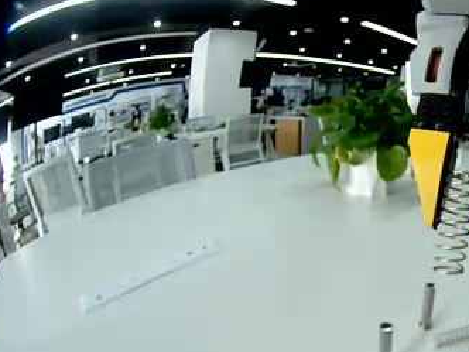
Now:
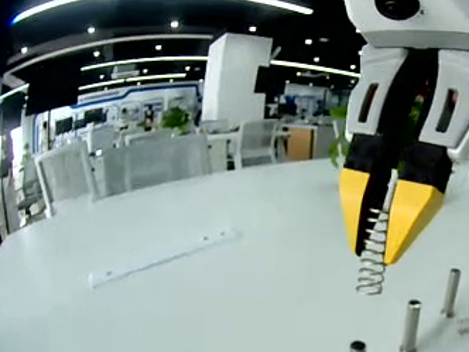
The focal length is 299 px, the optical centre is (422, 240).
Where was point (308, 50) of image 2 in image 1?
[293, 41]
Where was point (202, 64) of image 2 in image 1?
[187, 60]
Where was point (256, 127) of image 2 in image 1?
[242, 123]
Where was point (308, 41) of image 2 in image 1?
[293, 32]
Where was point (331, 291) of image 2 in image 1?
[311, 307]
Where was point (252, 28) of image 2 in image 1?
[235, 23]
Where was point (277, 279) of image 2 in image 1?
[259, 295]
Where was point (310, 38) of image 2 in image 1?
[294, 30]
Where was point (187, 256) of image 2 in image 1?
[173, 274]
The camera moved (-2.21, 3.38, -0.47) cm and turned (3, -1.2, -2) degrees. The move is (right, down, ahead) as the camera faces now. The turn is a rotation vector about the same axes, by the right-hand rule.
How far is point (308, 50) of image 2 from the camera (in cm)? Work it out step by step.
Same point in image 1: (293, 41)
Lens distortion: too large to triangulate
Depth by eye ≈ 523.9 cm
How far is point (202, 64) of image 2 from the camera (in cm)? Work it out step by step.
Same point in image 1: (187, 60)
Lens distortion: too large to triangulate
Depth by eye ≈ 421.6 cm
